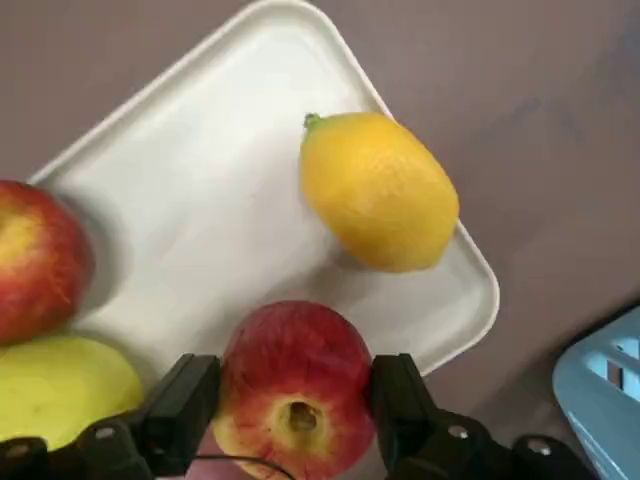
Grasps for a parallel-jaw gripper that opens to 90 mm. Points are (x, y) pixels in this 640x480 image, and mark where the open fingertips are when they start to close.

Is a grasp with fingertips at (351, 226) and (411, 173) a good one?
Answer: No

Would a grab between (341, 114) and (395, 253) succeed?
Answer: No

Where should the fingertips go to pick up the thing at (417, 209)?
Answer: [[308, 237], [432, 133]]

